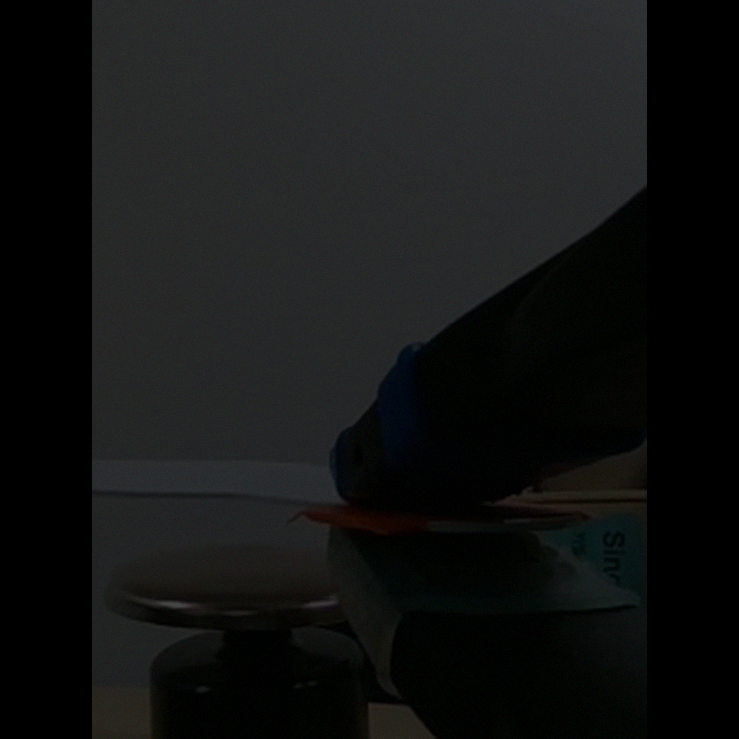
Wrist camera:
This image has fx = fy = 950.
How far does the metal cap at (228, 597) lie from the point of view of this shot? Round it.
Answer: The metal cap at (228, 597) sits about 5 inches away.
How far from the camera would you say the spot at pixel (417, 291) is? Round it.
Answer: The depth is 43 inches.
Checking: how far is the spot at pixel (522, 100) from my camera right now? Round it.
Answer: I'd estimate 46 inches.
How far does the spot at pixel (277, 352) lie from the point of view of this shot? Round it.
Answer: Roughly 40 inches.
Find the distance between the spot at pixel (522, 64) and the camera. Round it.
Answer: Roughly 46 inches from the viewpoint.
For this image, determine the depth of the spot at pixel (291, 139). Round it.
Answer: Looks like 41 inches.
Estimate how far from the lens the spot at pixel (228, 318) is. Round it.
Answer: Estimated at 39 inches.
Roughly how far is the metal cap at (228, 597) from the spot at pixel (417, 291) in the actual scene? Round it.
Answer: Somewhere around 38 inches.
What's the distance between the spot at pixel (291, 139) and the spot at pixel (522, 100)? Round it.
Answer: It's about 12 inches.
